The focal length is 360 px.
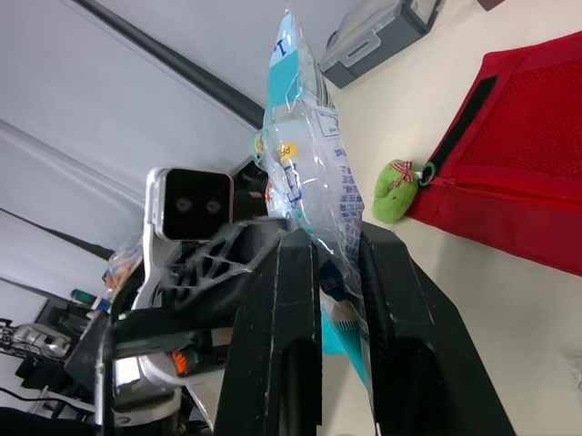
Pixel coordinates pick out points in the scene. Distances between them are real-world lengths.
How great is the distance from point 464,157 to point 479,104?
0.06m

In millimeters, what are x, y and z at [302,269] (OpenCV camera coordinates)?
(2, 11, 70)

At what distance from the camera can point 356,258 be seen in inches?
3.17

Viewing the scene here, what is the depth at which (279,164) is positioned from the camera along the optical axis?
9.6 centimetres

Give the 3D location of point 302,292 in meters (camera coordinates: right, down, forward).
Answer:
(0.001, 0.014, 0.065)

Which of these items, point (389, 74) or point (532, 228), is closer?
point (532, 228)

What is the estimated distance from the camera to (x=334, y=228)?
82mm

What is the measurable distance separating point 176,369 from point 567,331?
207 millimetres

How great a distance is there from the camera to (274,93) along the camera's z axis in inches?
3.98

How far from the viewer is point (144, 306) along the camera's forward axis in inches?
6.96

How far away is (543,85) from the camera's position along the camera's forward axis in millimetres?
276

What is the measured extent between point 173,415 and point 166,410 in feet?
0.04

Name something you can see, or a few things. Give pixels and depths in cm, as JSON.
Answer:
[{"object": "packet", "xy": [305, 136], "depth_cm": 8.9}]

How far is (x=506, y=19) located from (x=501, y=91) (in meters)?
0.11

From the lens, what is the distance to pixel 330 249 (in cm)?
8.1

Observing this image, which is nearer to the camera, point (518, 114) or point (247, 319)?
point (247, 319)

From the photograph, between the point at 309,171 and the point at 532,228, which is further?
the point at 532,228

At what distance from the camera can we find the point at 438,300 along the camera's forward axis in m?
0.07
